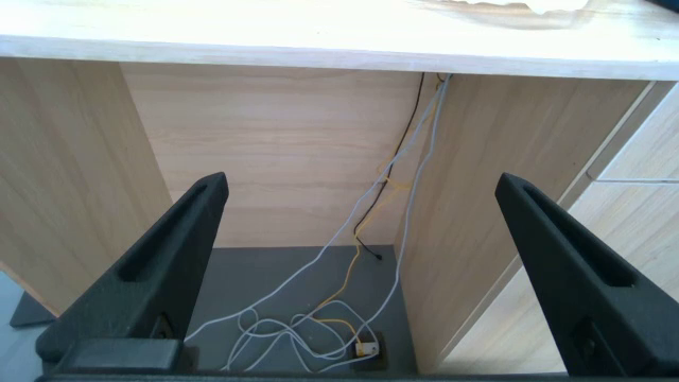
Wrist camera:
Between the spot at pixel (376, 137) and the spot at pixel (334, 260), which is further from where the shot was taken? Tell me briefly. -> The more distant is the spot at pixel (334, 260).
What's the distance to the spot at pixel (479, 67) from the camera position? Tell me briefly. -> 332 millimetres, roughly.
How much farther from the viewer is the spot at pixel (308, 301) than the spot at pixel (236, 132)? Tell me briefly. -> The spot at pixel (308, 301) is 227 millimetres farther back.
